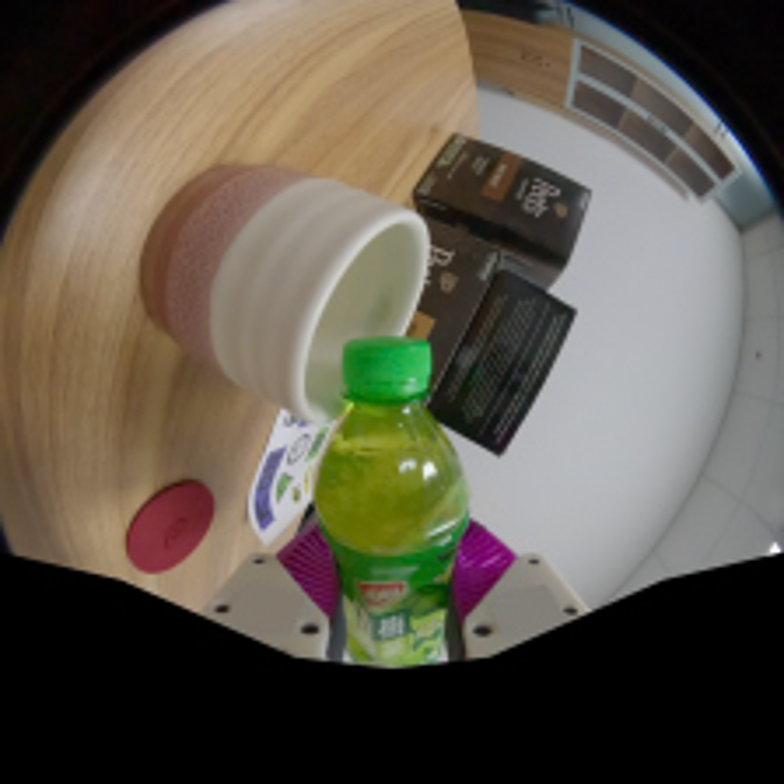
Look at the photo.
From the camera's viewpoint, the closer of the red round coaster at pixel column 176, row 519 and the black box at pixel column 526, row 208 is the red round coaster.
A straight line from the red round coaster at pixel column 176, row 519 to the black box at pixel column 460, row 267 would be 273 mm long.
